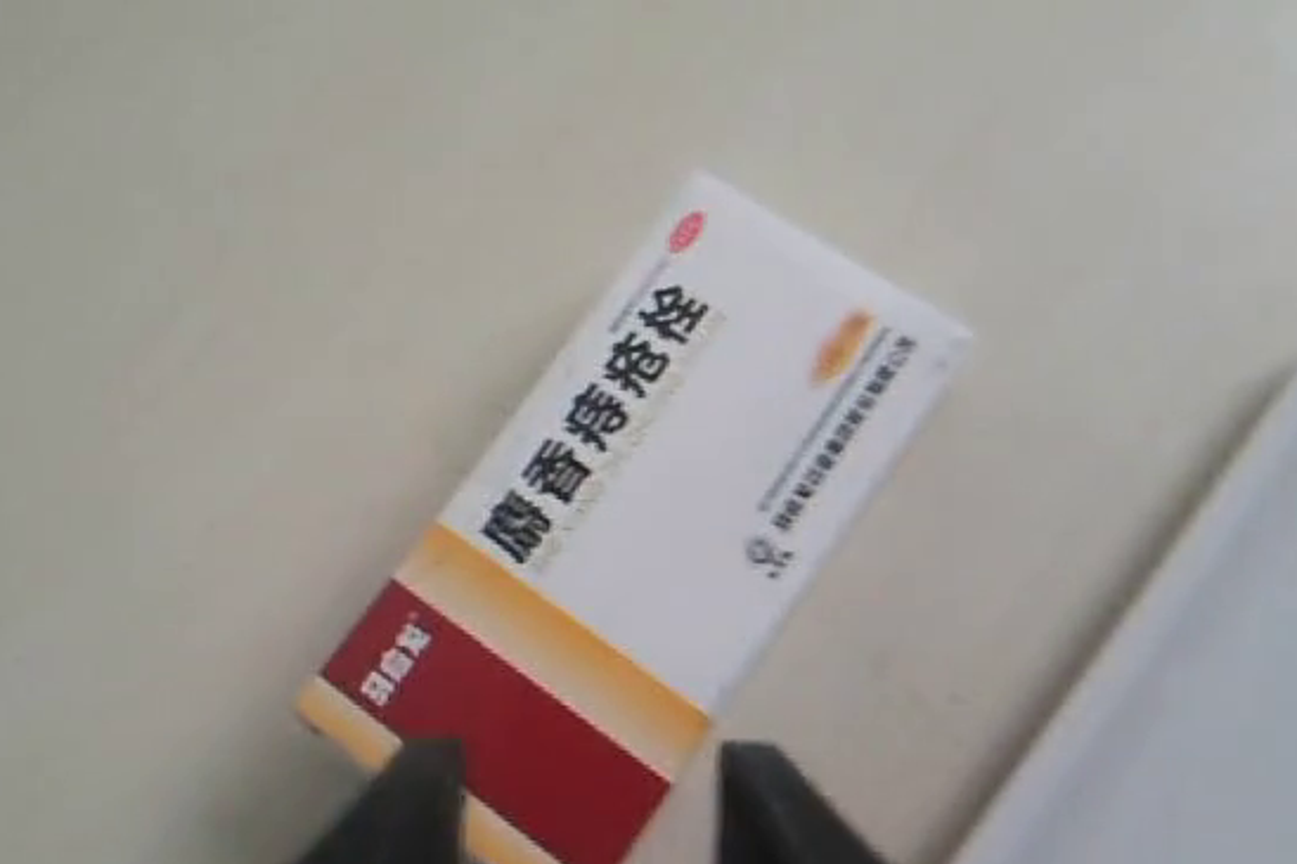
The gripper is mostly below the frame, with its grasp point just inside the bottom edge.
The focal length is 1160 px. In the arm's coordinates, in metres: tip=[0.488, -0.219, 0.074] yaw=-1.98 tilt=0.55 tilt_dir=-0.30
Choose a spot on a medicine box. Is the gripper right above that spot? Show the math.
Medicine box: pixel (630, 533)
Going straight down, the gripper lands at: (624, 798)
Gap right in the picture ≈ 0.001 m
Gap up in the picture ≈ 0.041 m
Picture right, in the arm's axes = (cos(yaw), sin(yaw)) = (cos(-1.98), sin(-1.98)) = (-0.398, -0.917)
Picture up, in the arm's axes = (-sin(yaw), cos(yaw)) = (0.917, -0.398)
Move = gap right × picture right + gap up × picture up = 0.001 × (-0.398, -0.917) + 0.041 × (0.917, -0.398) = (0.037, -0.017) m
Target = tip + move = (0.488, -0.219) + (0.037, -0.017) = (0.525, -0.236) m
Distance to move = √(0.037² + (-0.017)²) = 0.041 m
Lined up (within 0.02 m)? 0.041 ≥ 0.02, so no
